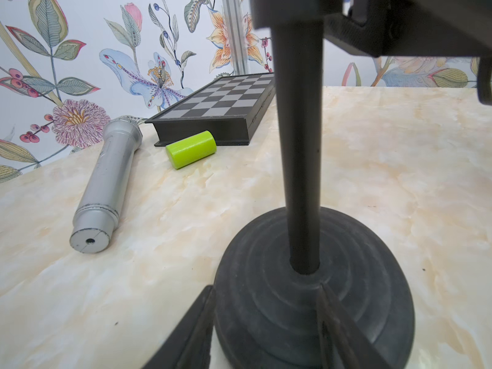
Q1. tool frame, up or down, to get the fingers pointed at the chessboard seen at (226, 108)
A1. Up

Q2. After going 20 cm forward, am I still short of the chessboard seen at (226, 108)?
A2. Yes

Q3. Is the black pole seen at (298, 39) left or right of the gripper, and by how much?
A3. Right 0.8 cm

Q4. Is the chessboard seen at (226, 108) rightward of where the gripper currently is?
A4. No

